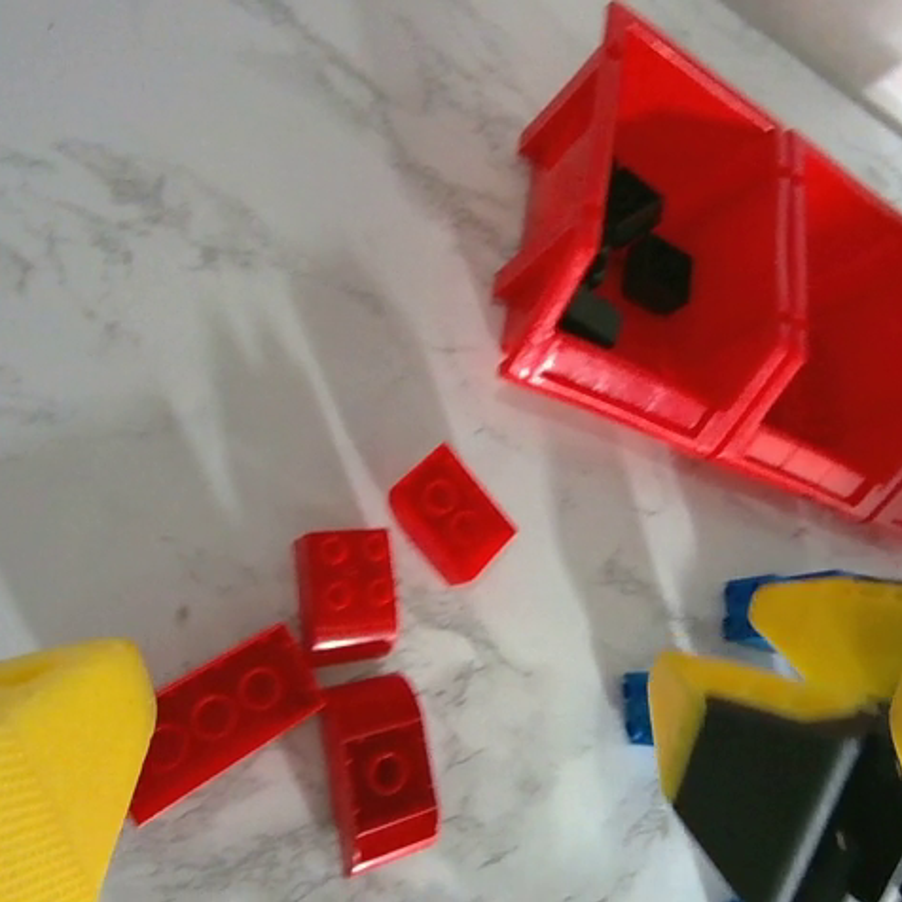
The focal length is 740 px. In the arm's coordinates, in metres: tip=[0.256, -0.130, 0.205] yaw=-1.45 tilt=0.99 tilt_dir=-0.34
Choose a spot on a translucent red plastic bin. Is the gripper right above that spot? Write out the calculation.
Translucent red plastic bin: pixel (840, 360)
Going straight down, the gripper lands at: (221, 692)
Offset right in the image: about 0.339 m
Offset up in the image: about 0.202 m
Image right, in the arm's axes = (cos(yaw), sin(yaw)) = (cos(-1.45), sin(-1.45)) = (0.121, -0.993)
Image up, in the arm's axes = (-sin(yaw), cos(yaw)) = (0.993, 0.121)
Move = offset right * image right + offset up * image up = 0.339 * (0.121, -0.993) + 0.202 * (0.993, 0.121) = (0.242, -0.312) m
Target = tip + move = (0.256, -0.130) + (0.242, -0.312) = (0.498, -0.442) m
Length of the move = sqrt(0.242^2 + (-0.312)^2) = 0.395 m
Lined up (within 0.02 m)? 0.395 >= 0.02, so no
